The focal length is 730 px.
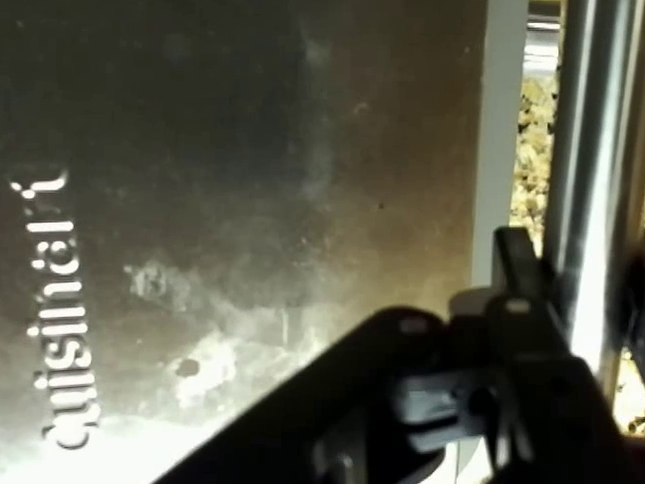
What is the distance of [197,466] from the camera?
9.4cm

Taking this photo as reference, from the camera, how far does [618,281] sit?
0.142 meters

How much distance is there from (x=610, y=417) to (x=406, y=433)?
41 mm

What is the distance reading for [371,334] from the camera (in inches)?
4.69

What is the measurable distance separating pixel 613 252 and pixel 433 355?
0.161 ft

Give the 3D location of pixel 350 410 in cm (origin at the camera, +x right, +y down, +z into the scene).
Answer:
(0.4, 2.3, 10.1)

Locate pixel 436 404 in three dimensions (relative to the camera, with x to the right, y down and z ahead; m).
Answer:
(0.019, 0.027, 0.119)

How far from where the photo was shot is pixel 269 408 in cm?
10.3

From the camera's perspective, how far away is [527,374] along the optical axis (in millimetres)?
98

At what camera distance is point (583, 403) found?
0.298 feet

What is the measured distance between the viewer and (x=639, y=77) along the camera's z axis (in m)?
0.127

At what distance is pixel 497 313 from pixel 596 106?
44 millimetres

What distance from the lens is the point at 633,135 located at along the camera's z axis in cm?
13.1

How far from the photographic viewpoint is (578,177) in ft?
0.449

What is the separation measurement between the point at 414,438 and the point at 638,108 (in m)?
0.073

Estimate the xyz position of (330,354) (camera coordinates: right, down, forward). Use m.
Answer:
(0.001, 0.017, 0.115)
